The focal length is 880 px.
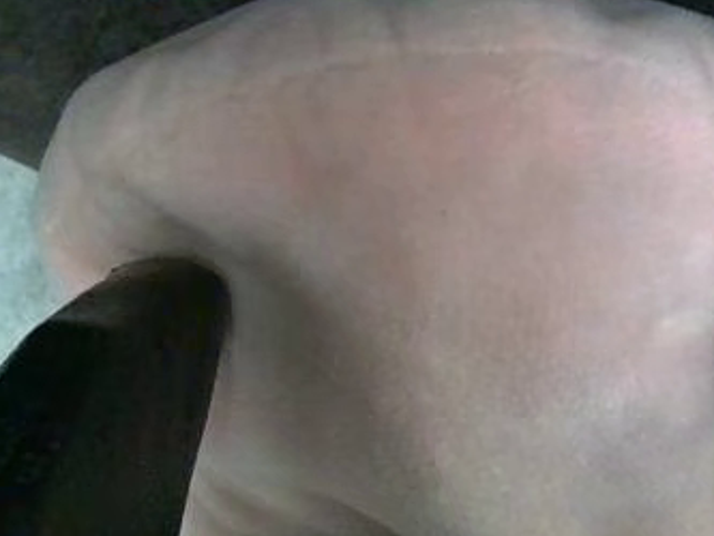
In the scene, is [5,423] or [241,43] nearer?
[5,423]

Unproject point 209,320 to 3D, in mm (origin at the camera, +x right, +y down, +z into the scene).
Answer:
(-16, 5, 95)

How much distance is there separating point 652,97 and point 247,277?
4.7cm

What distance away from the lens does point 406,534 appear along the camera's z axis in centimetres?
10.3

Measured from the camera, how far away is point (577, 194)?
0.089 metres

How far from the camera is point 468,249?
0.307 feet

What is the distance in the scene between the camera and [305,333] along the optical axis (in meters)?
0.095

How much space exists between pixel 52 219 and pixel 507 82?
0.055 metres

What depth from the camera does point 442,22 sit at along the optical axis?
0.295 ft

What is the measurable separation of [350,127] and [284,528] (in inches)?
2.30

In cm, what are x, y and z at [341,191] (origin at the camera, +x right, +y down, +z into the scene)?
(-0.2, -0.8, 9.1)

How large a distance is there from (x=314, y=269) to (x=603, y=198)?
0.032m

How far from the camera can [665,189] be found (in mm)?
89

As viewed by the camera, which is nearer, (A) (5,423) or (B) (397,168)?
(A) (5,423)

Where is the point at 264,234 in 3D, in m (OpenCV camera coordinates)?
(-0.010, -0.004, 0.094)

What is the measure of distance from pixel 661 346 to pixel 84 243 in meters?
0.067

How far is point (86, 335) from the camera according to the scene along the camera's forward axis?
0.078m

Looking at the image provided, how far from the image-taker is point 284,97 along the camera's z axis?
0.300ft

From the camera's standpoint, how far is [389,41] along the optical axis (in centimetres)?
9.0

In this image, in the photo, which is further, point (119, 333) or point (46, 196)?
point (46, 196)
